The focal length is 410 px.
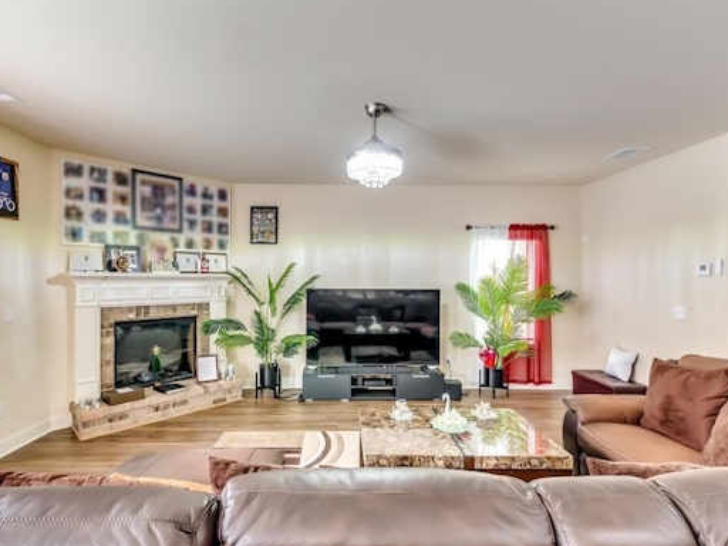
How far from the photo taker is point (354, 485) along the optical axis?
0.99 m

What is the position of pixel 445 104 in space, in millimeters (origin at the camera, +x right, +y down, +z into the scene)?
(547, -1143, 2813)

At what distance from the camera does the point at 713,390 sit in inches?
97.0

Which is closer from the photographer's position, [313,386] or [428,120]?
[428,120]

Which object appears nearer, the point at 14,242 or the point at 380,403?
the point at 14,242

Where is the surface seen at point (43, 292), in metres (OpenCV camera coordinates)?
(-3.00, 0.18, 3.64)

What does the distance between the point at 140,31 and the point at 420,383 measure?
4.16 m

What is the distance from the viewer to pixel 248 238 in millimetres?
5194

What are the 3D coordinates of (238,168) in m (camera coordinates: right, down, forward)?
(-1.40, -1.16, 4.45)

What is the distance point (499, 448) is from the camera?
248 centimetres

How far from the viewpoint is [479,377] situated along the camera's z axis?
5.15 m

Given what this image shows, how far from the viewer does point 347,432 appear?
3.60m

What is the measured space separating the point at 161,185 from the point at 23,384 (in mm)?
2369

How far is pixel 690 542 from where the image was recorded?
3.13 ft

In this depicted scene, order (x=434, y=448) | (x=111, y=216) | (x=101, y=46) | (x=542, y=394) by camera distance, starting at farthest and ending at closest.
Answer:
(x=542, y=394)
(x=111, y=216)
(x=434, y=448)
(x=101, y=46)

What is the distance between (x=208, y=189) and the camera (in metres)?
4.94

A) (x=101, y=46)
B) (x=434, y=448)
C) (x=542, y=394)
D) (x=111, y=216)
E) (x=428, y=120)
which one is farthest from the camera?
(x=542, y=394)

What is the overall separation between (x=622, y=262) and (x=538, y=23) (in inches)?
146

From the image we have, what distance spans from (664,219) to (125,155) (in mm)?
5370

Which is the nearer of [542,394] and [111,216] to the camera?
[111,216]

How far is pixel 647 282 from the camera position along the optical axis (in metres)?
4.44

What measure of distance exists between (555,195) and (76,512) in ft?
18.8

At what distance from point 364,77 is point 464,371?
409cm
